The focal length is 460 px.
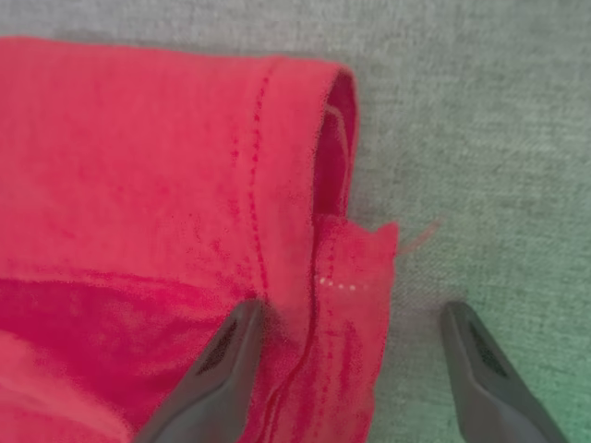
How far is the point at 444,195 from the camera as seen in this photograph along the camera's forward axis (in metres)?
0.095

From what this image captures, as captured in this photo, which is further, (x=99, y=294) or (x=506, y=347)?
(x=99, y=294)

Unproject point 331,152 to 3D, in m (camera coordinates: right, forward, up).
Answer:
(0.008, 0.099, 0.015)

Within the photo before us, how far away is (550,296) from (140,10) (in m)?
0.118

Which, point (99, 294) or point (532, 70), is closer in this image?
point (532, 70)

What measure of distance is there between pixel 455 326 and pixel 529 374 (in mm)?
20

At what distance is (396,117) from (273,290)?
0.154 ft

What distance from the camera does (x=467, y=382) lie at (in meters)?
0.079

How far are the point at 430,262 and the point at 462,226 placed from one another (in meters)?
0.010

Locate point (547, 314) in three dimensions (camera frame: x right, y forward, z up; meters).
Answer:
(0.052, 0.089, -0.019)

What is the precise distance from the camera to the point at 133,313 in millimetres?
123

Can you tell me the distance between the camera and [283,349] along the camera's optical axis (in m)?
0.103

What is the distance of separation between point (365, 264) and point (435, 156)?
2.8 cm

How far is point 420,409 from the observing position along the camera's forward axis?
10.1cm

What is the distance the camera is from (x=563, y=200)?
8.7 cm

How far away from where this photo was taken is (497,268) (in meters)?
0.092

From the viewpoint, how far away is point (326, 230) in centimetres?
10.2

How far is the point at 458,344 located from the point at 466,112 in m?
0.048

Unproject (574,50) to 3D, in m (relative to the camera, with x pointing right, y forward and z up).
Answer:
(0.056, 0.086, 0.034)

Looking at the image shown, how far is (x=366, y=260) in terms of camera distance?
99 millimetres

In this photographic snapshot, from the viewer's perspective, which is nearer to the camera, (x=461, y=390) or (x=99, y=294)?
(x=461, y=390)
